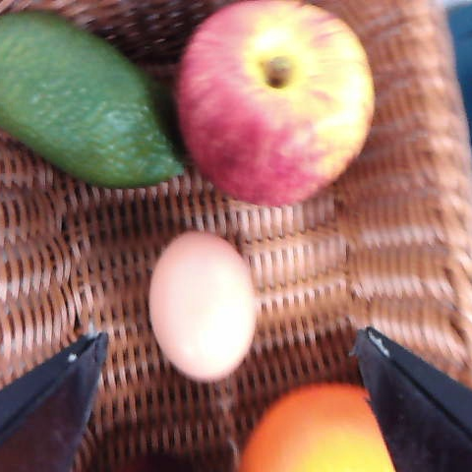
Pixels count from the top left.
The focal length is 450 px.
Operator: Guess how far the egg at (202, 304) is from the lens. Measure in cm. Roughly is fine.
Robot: About 17 cm.
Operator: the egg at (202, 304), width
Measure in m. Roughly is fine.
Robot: Approximately 0.04 m.
